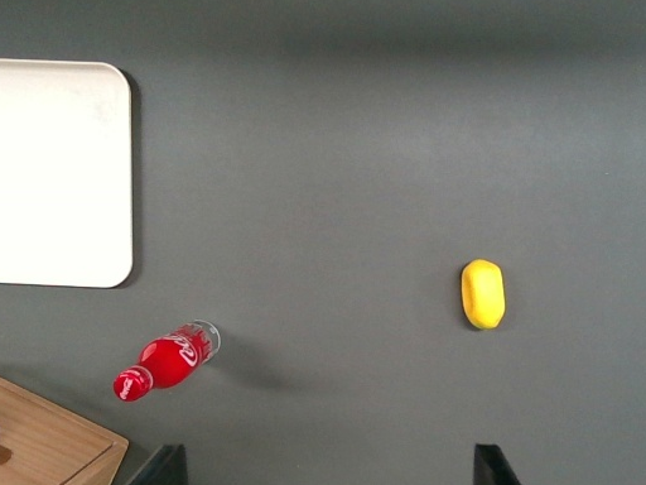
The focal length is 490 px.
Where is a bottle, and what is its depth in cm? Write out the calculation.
Location: (174, 355)
Opposite edges: (152, 341), (179, 382)
Span in pixels = sqrt((179 - 152)^2 + (382 - 341)^2) = 49 px
Actual span: about 5.1 cm
Depth = focal length * actual span / span in pixels = 490 * 5.1 / 49 = 51.0 cm
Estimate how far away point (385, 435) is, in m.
0.628
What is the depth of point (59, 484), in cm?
51.5
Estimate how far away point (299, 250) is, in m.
0.602
